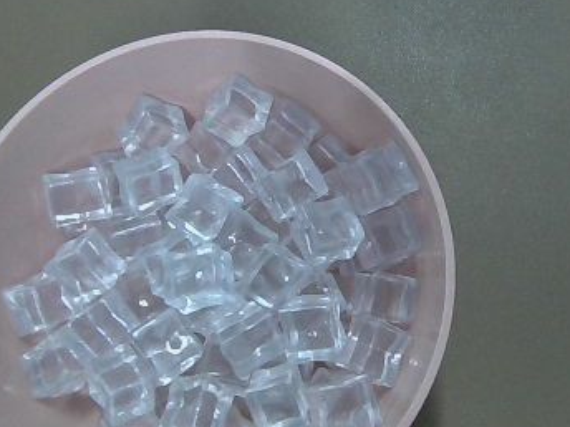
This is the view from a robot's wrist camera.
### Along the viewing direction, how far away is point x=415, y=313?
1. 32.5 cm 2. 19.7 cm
1

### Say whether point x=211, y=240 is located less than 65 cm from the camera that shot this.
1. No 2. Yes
2

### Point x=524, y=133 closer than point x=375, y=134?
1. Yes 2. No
2

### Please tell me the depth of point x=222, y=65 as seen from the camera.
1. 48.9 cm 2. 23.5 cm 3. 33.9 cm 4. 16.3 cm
3

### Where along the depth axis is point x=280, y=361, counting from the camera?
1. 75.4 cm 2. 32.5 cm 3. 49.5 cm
2

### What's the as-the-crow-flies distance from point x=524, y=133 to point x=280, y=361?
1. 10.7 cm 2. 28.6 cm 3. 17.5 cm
3

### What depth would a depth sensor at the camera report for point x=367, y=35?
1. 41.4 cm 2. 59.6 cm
1

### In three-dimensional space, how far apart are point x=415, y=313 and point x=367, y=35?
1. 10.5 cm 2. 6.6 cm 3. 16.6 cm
3

